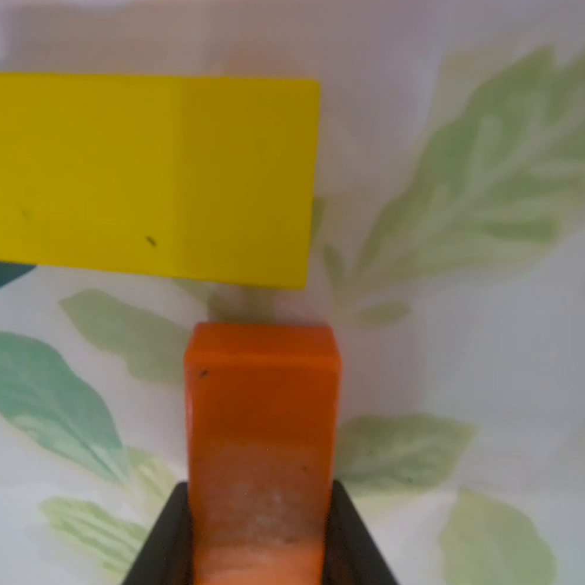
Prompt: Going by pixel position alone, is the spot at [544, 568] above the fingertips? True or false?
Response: false

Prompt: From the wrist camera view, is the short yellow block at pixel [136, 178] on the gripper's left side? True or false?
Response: true

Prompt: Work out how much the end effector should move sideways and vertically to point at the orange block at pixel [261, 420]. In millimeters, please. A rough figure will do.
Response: right 0 millimetres, then up 29 millimetres

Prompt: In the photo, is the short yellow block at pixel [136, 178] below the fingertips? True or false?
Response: false

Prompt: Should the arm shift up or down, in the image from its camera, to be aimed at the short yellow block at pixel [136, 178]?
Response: up

